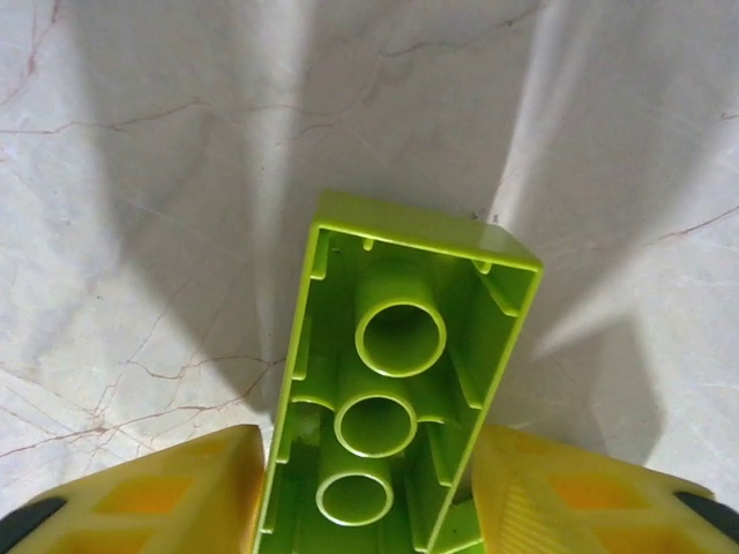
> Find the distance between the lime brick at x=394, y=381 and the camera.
I'd say 7.8 centimetres.
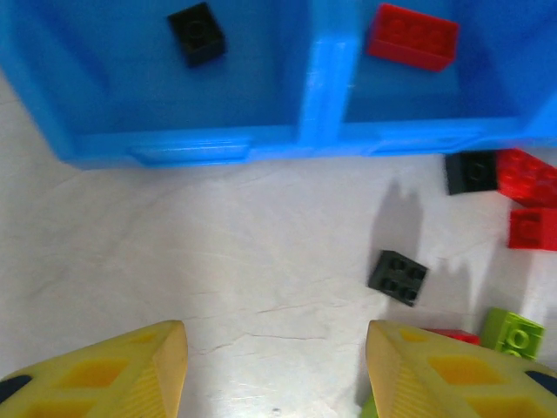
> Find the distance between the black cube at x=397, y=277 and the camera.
I'd say 24.6 centimetres.
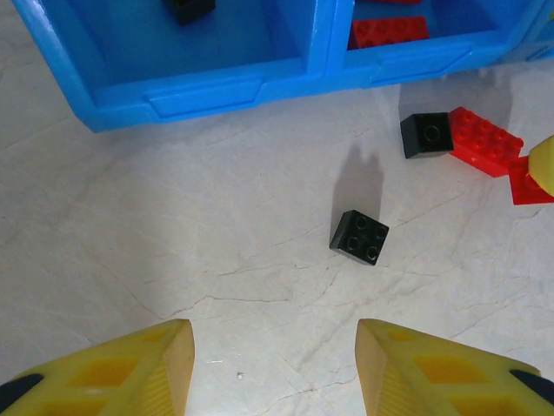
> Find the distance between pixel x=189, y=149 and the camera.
I'd say 25.4 centimetres.
